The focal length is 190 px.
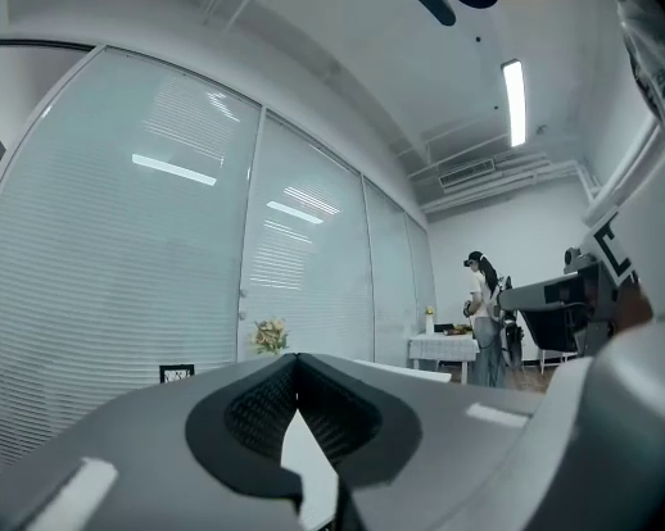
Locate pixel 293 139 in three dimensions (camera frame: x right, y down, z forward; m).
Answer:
(-0.253, -0.910, 1.214)

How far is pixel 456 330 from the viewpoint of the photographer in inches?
82.58

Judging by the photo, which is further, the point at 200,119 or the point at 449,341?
the point at 449,341

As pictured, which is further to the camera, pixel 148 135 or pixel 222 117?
pixel 222 117

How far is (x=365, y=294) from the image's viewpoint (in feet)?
4.959

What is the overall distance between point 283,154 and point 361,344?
1.412m

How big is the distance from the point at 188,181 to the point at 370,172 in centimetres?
190.2

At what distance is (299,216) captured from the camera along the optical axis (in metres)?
1.118

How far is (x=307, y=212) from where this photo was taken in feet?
3.846

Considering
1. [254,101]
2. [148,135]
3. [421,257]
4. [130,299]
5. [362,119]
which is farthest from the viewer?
[421,257]

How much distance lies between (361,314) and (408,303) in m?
1.041

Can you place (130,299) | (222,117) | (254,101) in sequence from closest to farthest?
(130,299), (222,117), (254,101)

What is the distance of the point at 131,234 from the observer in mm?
458

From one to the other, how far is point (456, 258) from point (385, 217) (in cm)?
213.8

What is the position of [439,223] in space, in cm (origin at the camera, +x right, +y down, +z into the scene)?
(214.9, -80.7, 368.3)

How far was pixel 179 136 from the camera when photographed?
610 mm

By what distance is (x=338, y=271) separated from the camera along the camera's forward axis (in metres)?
1.299

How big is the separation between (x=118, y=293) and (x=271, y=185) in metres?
0.885

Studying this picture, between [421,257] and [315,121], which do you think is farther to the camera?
[421,257]

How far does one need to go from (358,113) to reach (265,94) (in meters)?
1.810

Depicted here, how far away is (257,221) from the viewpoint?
88.5cm

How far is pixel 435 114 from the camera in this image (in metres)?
2.317

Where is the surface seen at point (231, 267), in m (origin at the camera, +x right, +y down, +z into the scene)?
(-0.430, 0.010, 0.757)
